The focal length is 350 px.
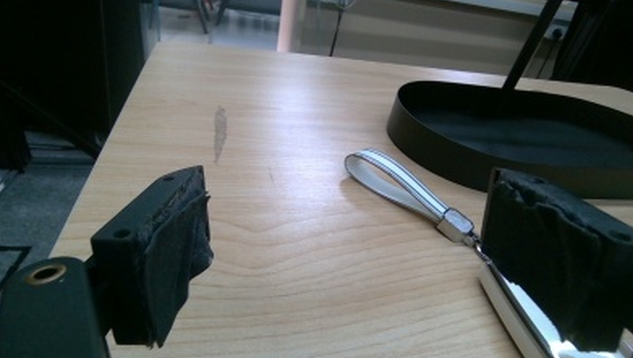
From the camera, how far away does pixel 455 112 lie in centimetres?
38.1

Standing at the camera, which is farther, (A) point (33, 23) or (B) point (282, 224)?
(A) point (33, 23)

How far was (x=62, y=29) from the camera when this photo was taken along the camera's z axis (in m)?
1.06

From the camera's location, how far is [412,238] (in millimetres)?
202

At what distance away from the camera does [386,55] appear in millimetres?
1617

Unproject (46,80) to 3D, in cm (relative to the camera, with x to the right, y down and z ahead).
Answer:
(-88.0, -32.1, 112.2)

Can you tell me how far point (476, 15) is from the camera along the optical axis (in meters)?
1.58

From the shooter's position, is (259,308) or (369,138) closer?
(259,308)

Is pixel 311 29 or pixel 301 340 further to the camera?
pixel 311 29

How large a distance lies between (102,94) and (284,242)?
1.26 m

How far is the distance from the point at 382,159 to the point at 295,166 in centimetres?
5.9

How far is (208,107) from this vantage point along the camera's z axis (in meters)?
0.30

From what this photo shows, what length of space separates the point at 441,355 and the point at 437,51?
1723 millimetres

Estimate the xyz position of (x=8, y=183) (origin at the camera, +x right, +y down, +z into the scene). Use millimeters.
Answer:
(-948, 15, 1058)

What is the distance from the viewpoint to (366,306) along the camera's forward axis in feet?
0.52

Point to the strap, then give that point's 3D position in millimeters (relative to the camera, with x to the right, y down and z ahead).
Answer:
(397, 182), at (51, 2, 222)

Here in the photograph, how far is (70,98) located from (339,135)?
123.3cm

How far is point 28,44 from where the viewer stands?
106.1 centimetres
